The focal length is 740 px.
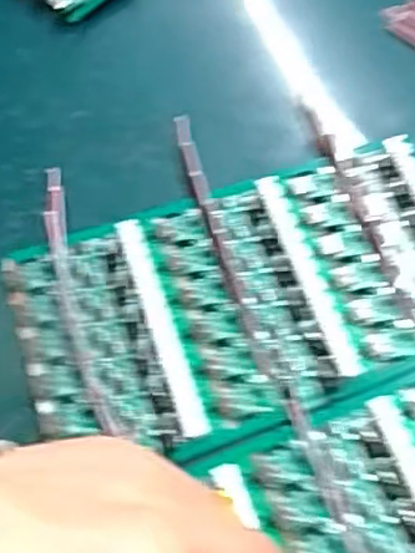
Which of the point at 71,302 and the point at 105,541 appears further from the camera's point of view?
the point at 71,302

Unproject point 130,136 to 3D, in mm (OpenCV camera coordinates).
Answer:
(-36, -66, 346)

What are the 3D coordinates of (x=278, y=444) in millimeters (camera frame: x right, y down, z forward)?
(27, 62, 279)

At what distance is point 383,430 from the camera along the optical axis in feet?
0.897

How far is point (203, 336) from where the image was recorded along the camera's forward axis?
0.981 ft

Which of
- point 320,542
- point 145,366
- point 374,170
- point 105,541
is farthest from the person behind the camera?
point 374,170

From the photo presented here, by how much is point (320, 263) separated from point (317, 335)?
0.032 metres

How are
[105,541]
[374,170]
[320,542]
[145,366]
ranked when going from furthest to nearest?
[374,170] → [145,366] → [320,542] → [105,541]

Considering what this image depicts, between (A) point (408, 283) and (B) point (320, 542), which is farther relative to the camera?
(A) point (408, 283)

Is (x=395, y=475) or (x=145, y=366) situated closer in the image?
(x=395, y=475)

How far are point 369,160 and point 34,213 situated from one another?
0.150 meters

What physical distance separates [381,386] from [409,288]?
44mm

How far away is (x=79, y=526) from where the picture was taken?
0.210 m

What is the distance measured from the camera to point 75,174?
1.109 ft

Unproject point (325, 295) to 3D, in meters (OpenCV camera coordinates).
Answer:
(0.048, 0.008, 0.295)

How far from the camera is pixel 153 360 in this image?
29.5cm

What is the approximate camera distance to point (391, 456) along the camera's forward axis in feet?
0.882

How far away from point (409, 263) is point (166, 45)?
6.51 inches

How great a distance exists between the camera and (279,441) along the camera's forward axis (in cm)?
27.9

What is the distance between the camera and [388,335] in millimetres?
294

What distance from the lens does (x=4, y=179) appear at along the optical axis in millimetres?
339

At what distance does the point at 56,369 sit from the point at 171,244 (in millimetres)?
68

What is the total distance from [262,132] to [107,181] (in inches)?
2.91
